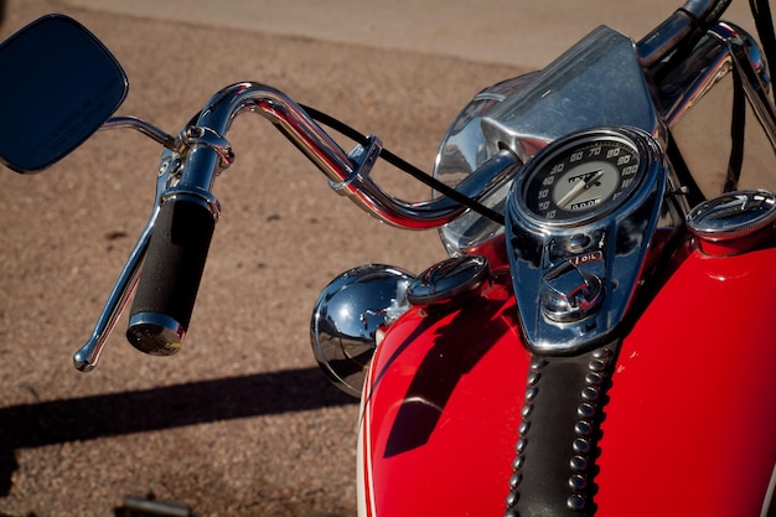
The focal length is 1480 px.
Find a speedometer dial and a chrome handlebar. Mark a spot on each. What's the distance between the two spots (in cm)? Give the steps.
Speedometer dial: pixel (583, 179), depth ≈ 133.5 cm
Chrome handlebar: pixel (311, 139), depth ≈ 136.2 cm
Difference in the image plane ≈ 25.0 cm
Depth difference = 136.2 - 133.5 = 2.7 cm
Straight-line distance = √(difference in the image plane² + depth difference²) = √(25.0² + 2.7²) = 25.1 cm
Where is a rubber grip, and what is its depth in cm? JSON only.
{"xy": [171, 275], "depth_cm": 119.5}
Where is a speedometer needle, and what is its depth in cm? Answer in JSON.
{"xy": [579, 189], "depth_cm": 132.8}
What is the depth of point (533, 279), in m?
1.276
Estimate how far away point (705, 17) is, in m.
1.550
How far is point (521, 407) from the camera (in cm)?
121.9
